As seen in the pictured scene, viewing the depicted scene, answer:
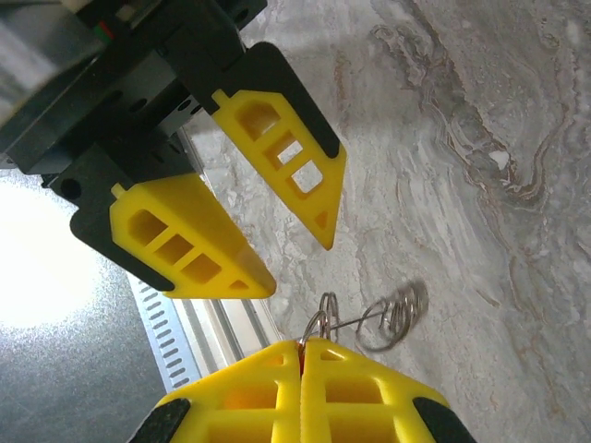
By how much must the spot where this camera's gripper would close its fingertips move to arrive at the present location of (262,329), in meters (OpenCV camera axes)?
(-0.036, 0.074, 0.275)

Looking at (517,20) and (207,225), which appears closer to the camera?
(207,225)

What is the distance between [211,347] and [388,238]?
0.707 feet

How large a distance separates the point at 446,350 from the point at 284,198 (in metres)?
0.29

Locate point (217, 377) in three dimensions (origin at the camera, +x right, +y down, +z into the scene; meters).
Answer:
(-0.016, 0.031, 0.072)

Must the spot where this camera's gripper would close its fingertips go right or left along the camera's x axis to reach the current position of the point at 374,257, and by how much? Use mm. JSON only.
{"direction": "right", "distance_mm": 79}

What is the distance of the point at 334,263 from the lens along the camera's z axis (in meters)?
0.38

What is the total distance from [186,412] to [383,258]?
1.071ft

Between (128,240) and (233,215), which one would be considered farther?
(233,215)

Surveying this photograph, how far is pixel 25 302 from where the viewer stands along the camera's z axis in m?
0.42

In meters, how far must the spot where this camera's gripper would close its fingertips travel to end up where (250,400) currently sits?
0.02

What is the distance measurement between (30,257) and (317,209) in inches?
18.31

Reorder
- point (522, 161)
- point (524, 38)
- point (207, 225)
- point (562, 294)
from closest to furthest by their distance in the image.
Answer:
point (207, 225) < point (562, 294) < point (522, 161) < point (524, 38)

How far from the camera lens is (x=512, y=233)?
354 mm

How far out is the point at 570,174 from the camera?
1.184 feet

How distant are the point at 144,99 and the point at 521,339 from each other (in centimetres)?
36.3

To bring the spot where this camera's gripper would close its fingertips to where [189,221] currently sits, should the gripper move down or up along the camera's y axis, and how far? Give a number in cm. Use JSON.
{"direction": "up", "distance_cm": 3.6}

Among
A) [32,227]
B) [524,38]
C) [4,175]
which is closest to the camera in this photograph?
[524,38]

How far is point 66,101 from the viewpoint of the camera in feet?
0.32

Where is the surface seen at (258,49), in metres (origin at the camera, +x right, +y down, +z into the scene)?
(-0.011, -0.047, 0.098)

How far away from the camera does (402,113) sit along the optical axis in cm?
41.1

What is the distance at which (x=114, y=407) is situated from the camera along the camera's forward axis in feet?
1.22

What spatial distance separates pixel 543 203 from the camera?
0.36 m

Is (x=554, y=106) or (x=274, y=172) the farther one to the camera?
(x=554, y=106)

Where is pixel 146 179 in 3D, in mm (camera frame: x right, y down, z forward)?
(-47, -13, 113)

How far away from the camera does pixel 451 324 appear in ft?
1.12

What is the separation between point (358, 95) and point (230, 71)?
35.8 centimetres
